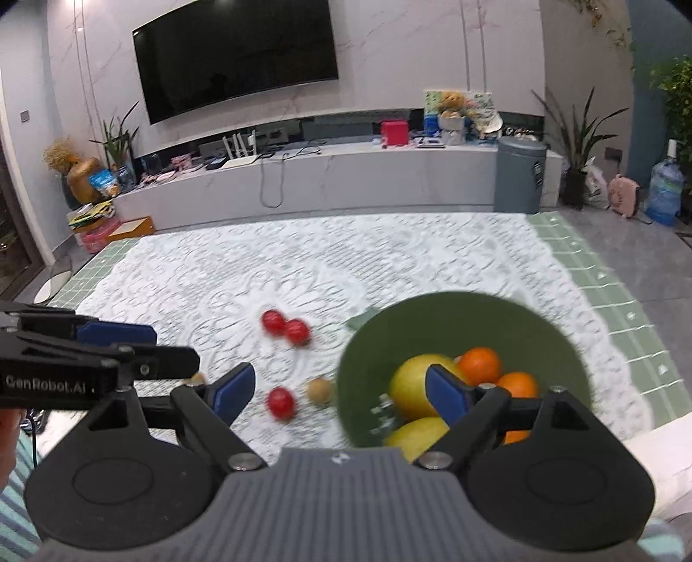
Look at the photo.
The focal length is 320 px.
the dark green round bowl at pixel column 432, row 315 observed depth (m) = 0.3
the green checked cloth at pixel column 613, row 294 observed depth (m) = 0.4
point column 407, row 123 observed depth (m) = 1.5
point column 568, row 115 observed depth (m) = 1.4
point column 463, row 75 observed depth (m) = 1.4
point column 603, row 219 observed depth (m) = 1.4
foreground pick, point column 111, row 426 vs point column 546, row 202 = point column 111, row 426
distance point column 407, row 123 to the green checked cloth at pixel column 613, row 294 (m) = 1.5
